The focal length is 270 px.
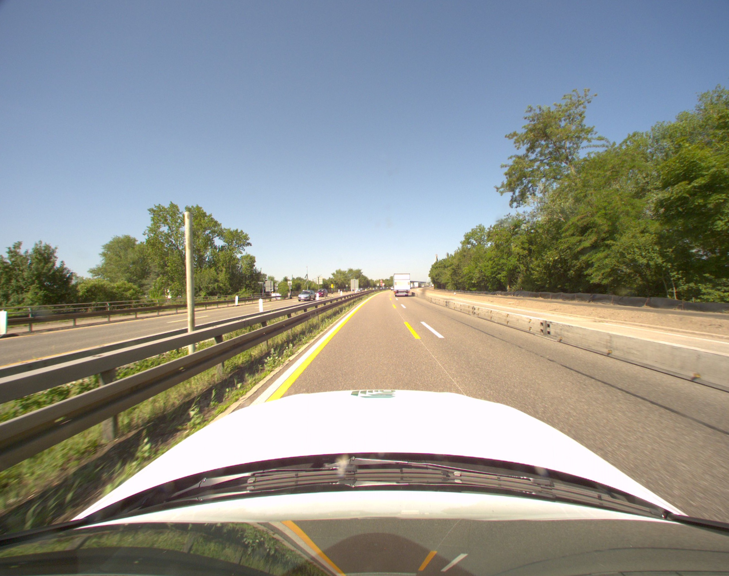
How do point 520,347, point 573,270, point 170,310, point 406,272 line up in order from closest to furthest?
point 520,347 < point 573,270 < point 170,310 < point 406,272

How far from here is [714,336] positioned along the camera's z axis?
7.53 metres

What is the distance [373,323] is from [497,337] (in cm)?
505

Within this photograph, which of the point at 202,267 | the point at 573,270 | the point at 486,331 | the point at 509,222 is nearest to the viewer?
the point at 486,331

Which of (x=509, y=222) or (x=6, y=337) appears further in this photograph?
(x=509, y=222)

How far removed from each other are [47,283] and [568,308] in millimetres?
36454

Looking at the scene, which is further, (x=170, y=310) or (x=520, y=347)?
(x=170, y=310)

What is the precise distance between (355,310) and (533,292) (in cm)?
1816

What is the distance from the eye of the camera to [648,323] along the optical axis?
960 cm

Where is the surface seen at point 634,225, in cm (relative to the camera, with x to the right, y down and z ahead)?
(1668, -381, 1720)

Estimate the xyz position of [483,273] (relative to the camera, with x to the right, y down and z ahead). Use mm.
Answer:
(16256, -1850, 39040)

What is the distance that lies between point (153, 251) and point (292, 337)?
56.7 meters

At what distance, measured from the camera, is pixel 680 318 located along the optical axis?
9390 mm

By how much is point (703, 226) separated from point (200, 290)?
51854 millimetres

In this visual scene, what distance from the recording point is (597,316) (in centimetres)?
1179

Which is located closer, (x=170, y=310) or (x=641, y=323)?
(x=641, y=323)

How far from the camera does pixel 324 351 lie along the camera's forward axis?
21.4 ft

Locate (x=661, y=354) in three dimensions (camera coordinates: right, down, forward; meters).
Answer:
(5.00, 1.16, 4.67)

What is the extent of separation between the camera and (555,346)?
6644 mm

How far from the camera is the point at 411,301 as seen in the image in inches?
1043

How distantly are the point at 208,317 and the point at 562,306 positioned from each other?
22.9m

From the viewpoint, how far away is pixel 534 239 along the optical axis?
82.9ft

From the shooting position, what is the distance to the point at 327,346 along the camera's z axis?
715 cm
